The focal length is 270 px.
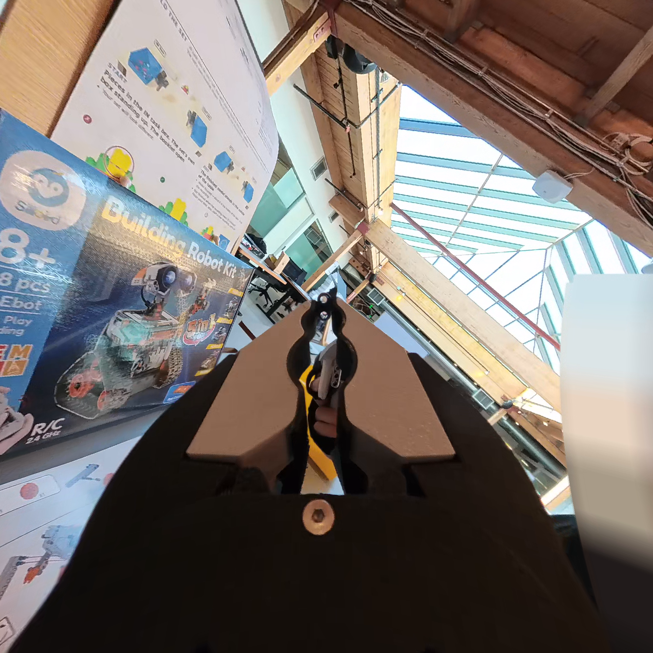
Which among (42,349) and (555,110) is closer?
(42,349)

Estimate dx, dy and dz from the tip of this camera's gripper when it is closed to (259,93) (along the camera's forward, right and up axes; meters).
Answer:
(0.265, -0.101, 0.341)

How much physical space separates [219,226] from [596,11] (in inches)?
115.49

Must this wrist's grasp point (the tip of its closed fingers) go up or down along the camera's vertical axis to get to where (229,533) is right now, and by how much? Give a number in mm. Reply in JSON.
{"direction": "down", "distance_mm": 51}

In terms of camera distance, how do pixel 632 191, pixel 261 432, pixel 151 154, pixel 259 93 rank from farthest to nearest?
pixel 632 191, pixel 259 93, pixel 151 154, pixel 261 432

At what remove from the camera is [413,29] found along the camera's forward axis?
7.429 ft

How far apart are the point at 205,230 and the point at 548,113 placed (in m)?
2.822

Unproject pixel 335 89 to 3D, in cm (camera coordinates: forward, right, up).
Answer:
(440.0, 13.9, 381.0)

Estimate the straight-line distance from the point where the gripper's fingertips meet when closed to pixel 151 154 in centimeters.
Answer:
29.5

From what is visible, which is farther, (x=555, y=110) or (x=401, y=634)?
(x=555, y=110)

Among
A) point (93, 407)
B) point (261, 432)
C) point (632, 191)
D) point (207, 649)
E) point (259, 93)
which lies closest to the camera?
point (207, 649)

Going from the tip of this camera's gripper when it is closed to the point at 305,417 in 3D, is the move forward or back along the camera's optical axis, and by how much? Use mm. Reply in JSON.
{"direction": "back", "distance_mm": 72}

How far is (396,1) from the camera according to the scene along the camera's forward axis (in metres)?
2.344

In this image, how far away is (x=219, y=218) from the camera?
432mm

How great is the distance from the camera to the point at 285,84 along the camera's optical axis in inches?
167.23

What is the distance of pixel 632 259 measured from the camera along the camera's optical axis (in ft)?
14.697

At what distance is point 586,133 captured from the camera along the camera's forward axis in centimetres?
199.4

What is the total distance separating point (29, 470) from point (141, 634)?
0.302 meters

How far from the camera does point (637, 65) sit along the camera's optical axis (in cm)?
158.8

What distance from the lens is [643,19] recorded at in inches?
63.90

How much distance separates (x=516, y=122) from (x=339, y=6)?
196.0 cm

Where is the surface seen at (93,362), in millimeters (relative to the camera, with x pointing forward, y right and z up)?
(244, -208, -32)

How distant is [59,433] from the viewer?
24.1cm

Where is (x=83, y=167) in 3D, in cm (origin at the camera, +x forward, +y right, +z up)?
(18.5, -16.4, 10.7)

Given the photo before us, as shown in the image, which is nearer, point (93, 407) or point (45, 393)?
point (45, 393)

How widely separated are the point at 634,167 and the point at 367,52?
2.397 metres

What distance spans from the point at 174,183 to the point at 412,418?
39.5 cm
